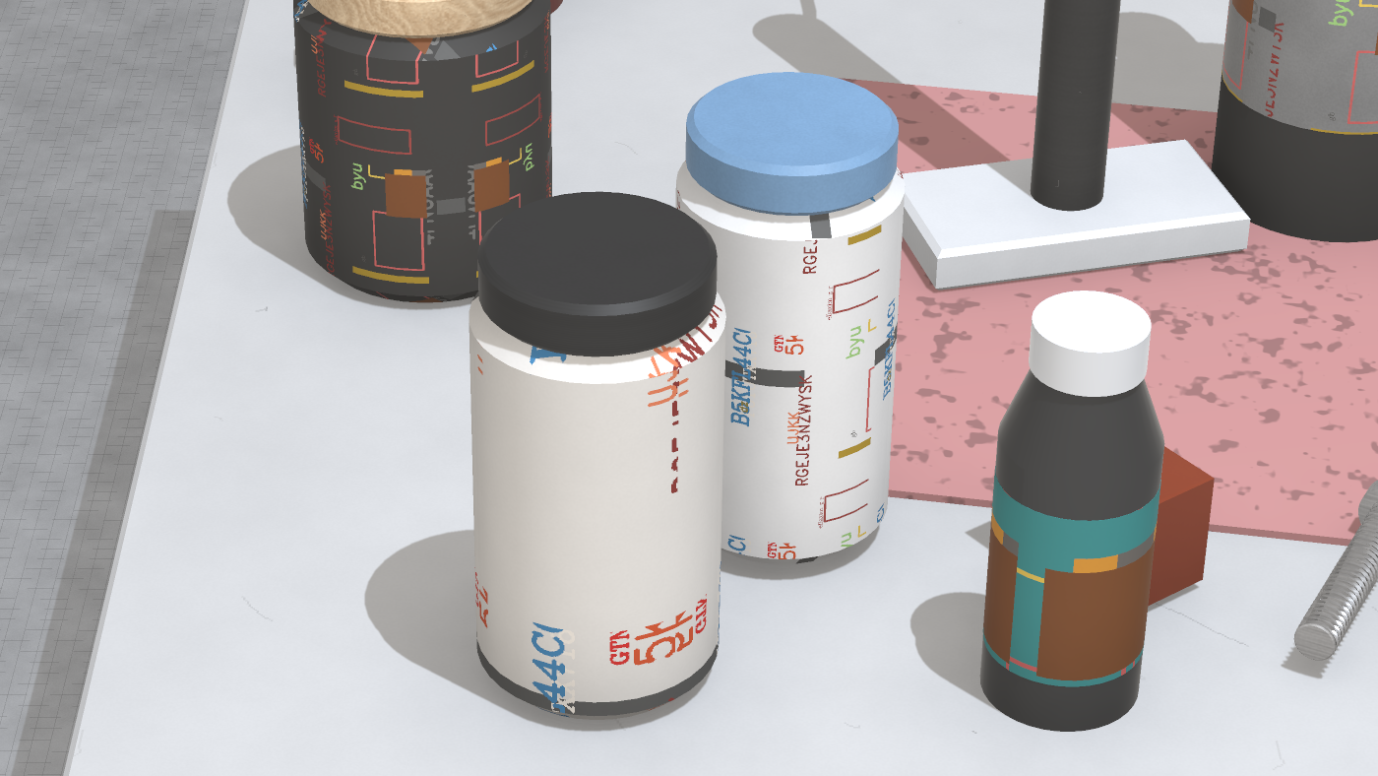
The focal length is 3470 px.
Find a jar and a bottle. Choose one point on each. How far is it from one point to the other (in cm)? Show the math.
Jar: at (597, 453), depth ≈ 86.7 cm
Bottle: at (1074, 519), depth ≈ 88.2 cm
Offset across the image ≈ 12.2 cm
Depth offset = 88.2 - 86.7 = 1.5 cm
Total distance = √(offset across the image² + depth offset²) = √(12.2² + 1.5²) = 12.3 cm
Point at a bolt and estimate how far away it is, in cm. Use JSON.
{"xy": [1343, 587], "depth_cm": 94.6}
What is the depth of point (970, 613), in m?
0.96
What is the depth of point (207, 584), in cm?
96.9
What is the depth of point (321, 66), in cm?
106.0
